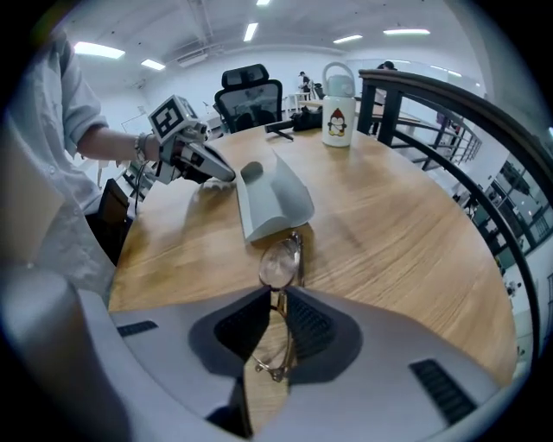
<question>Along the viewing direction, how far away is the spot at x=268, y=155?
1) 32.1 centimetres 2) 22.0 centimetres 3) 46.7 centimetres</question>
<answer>1</answer>
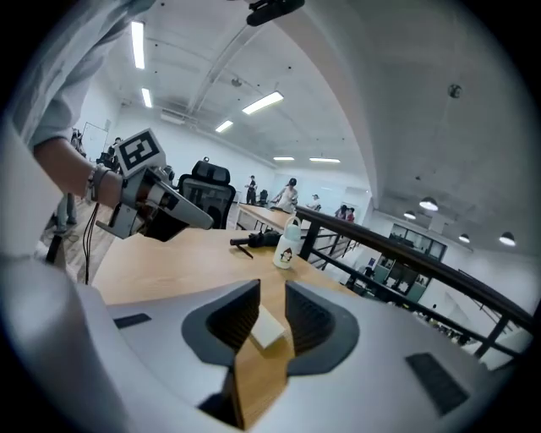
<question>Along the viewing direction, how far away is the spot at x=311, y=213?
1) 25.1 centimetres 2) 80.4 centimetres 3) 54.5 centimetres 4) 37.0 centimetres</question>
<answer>2</answer>
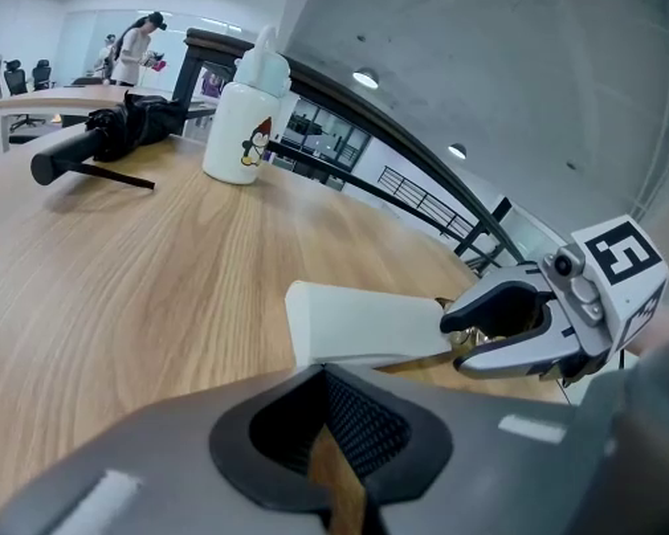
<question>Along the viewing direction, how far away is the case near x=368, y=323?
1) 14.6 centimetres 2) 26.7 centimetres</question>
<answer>1</answer>
